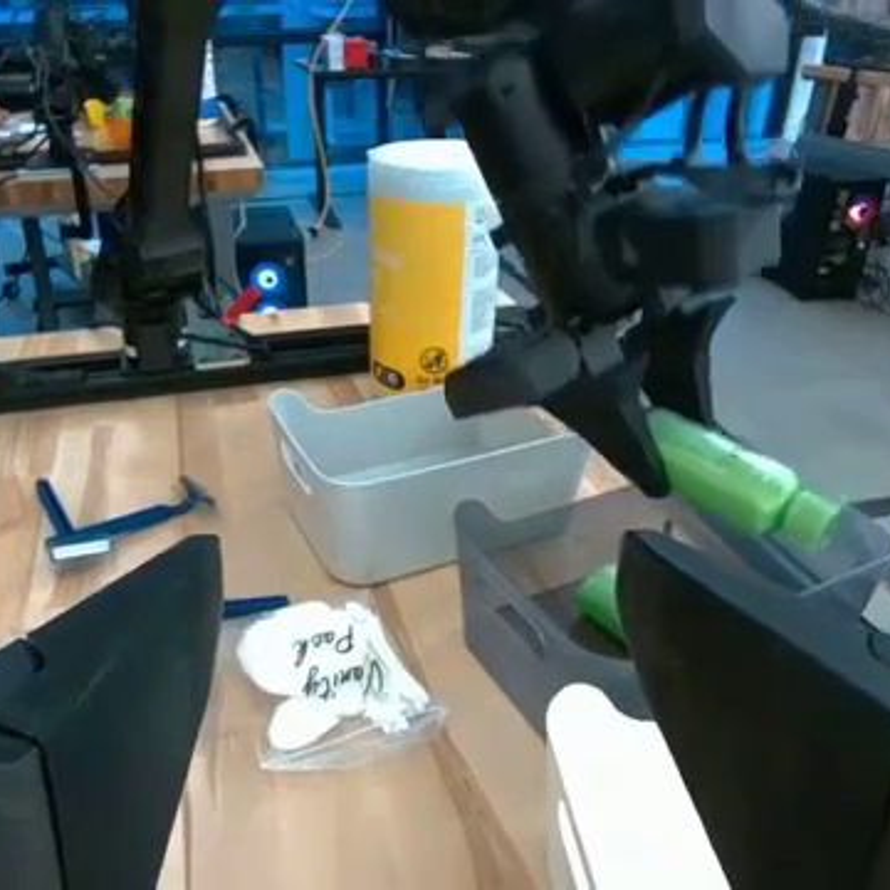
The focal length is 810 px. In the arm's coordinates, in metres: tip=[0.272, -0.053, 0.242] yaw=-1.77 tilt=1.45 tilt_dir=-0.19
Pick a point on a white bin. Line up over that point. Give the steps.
White bin: at (461, 466)
Spot straight below the gripper: below the picture
Offset right in the picture ≈ 0.037 m
Offset up in the picture ≈ 0.324 m
Picture right, in the arm's axes = (cos(yaw), sin(yaw)) = (cos(-1.77), sin(-1.77)) = (-0.198, -0.980)
Picture up, in the arm's axes = (-sin(yaw), cos(yaw)) = (0.980, -0.198)
Move = offset right × picture right + offset up × picture up = 0.037 × (-0.198, -0.980) + 0.324 × (0.980, -0.198) = (0.310, -0.100) m
Target = tip + move = (0.272, -0.053) + (0.310, -0.100) = (0.582, -0.153) m
Length of the move = √(0.310² + (-0.100)²) = 0.326 m
Lined up before moving (within 0.02 m)? 0.326 ≥ 0.02, so no
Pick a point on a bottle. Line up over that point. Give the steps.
Bottle: at (730, 480)
Spot straight below the gripper: below the picture
Offset right in the picture ≈ 0.145 m
Offset up in the picture ≈ 0.220 m
Picture right, in the arm's axes = (cos(yaw), sin(yaw)) = (cos(-1.77), sin(-1.77)) = (-0.198, -0.980)
Picture up, in the arm's axes = (-sin(yaw), cos(yaw)) = (0.980, -0.198)
Move = offset right × picture right + offset up × picture up = 0.145 × (-0.198, -0.980) + 0.220 × (0.980, -0.198) = (0.187, -0.186) m
Target = tip + move = (0.272, -0.053) + (0.187, -0.186) = (0.459, -0.239) m
Length of the move = √(0.187² + (-0.186)²) = 0.264 m
Lined up before moving (within 0.02 m)? 0.264 ≥ 0.02, so no
